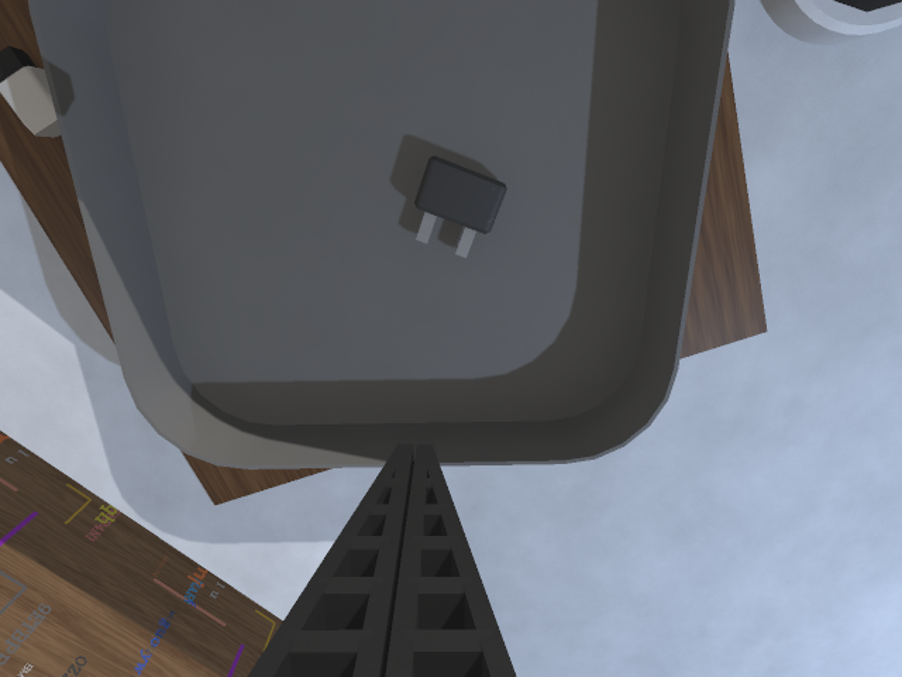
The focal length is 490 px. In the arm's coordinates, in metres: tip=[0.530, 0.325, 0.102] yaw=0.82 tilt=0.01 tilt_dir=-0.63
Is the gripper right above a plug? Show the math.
Plug: at (27, 92)
Going straight down, the gripper lands at: (430, 308)
Gap right in the image: about -0.187 m
Gap up in the image: about 0.106 m
Image right, in the arm's axes = (cos(yaw), sin(yaw)) = (cos(0.82), sin(0.82)) = (0.682, 0.731)
Image up, in the arm's axes = (-sin(yaw), cos(yaw)) = (-0.731, 0.682)
Move = gap right * image right + gap up * image up = -0.187 * (0.682, 0.731) + 0.106 * (-0.731, 0.682) = (-0.205, -0.064) m
Goal = tip + move = (0.530, 0.325) + (-0.205, -0.064) = (0.325, 0.261) m
Length of the move = sqrt((-0.205)^2 + (-0.064)^2) = 0.215 m
Lined up (within 0.02 m)? 0.215 >= 0.02, so no
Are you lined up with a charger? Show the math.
Charger: at (458, 200)
Going straight down, the gripper lands at: (430, 308)
Gap right in the image: about 0.015 m
Gap up in the image: about 0.059 m
Image right, in the arm's axes = (cos(yaw), sin(yaw)) = (cos(0.82), sin(0.82)) = (0.682, 0.731)
Image up, in the arm's axes = (-sin(yaw), cos(yaw)) = (-0.731, 0.682)
Move = gap right * image right + gap up * image up = 0.015 * (0.682, 0.731) + 0.059 * (-0.731, 0.682) = (-0.033, 0.051) m
Goal = tip + move = (0.530, 0.325) + (-0.033, 0.051) = (0.497, 0.376) m
Length of the move = sqrt((-0.033)^2 + 0.051^2) = 0.061 m
Lined up (within 0.02 m)? 0.061 >= 0.02, so no
